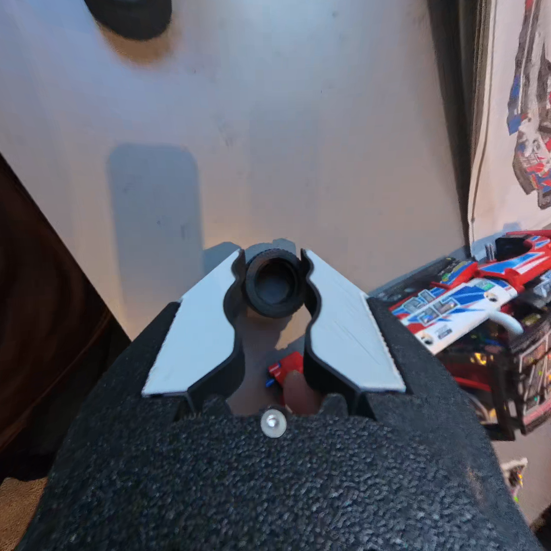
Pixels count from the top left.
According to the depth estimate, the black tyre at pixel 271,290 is 16.2 cm from the camera.
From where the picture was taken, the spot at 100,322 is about 20.7 cm away.
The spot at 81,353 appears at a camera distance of 19.7 cm.
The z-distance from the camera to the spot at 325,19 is 15.2 cm.
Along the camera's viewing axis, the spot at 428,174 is 19.2 cm out.
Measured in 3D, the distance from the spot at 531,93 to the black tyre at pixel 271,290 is 28.5 cm.
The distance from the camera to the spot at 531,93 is 20.1 cm.
